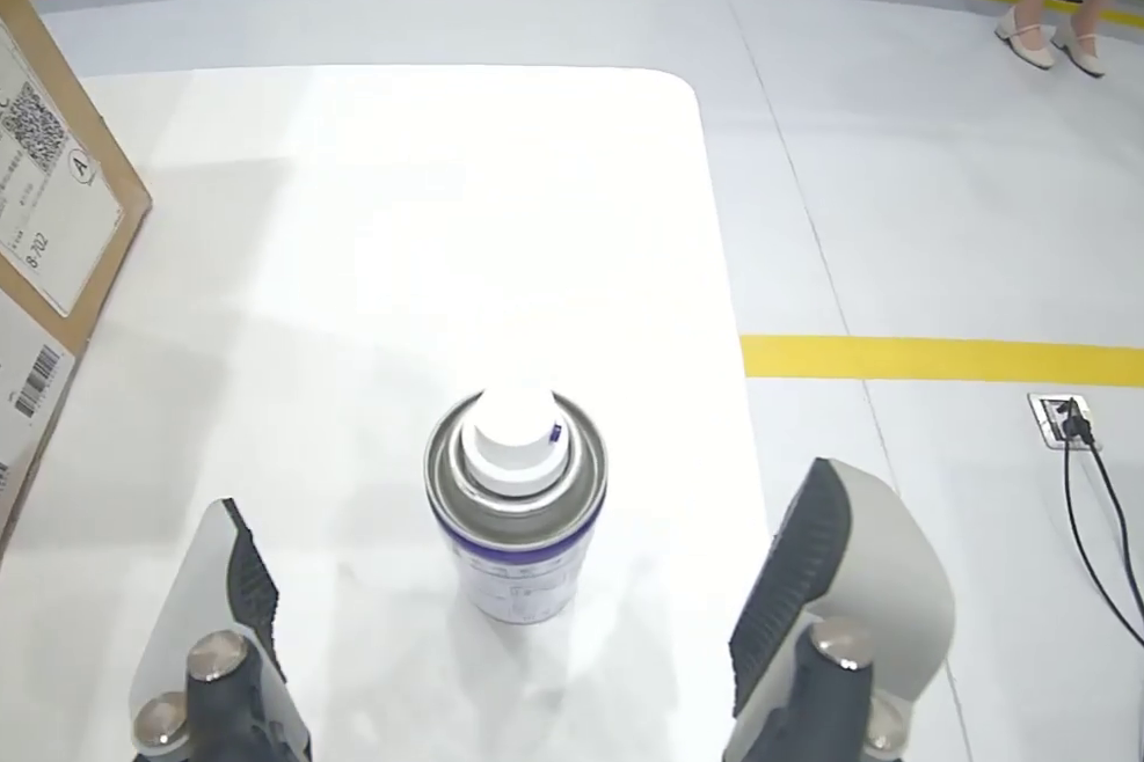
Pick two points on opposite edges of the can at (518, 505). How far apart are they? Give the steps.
Real span ≈ 4.0 cm
Opposite edges: (430, 505), (602, 505)
Apparent span = 602 − 430 = 172 px
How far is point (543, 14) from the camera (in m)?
1.58
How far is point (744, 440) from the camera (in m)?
0.24
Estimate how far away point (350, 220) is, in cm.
29.1
